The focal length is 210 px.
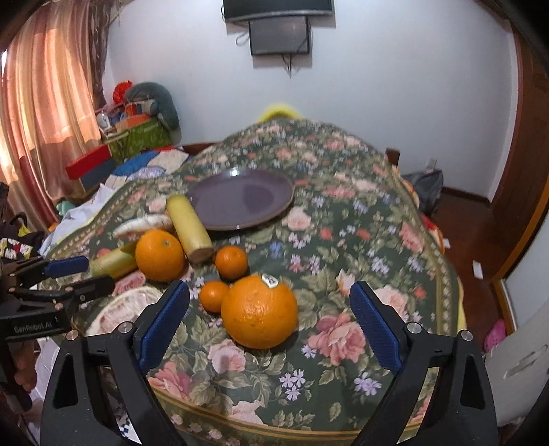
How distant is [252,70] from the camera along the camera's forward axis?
1190mm

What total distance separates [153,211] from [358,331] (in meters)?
0.368

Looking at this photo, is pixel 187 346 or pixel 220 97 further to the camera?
pixel 220 97

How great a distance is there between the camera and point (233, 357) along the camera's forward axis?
0.157m

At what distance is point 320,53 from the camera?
101.1 centimetres

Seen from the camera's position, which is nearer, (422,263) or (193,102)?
(422,263)

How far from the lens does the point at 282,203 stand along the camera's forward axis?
1.052 ft

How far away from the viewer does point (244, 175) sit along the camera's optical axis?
1.351 ft

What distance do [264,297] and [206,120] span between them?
1702 millimetres

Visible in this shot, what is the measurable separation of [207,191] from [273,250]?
0.638 ft

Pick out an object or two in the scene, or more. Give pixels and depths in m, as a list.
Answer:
- stickered large orange (259,312): 0.151 m
- plate (240,199): 0.360 m
- cluttered bed (137,161): 0.947 m

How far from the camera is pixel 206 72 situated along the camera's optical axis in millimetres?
1238

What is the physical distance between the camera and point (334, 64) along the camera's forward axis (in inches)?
41.06

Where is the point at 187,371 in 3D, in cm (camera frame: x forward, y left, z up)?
(14.1, 6.8, -12.3)

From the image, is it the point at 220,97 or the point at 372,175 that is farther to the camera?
the point at 220,97

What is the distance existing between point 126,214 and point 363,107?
1496mm

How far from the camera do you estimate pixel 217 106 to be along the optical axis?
1.413 m

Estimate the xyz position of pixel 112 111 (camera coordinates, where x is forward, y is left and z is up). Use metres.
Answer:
(1.273, 1.362, 1.017)
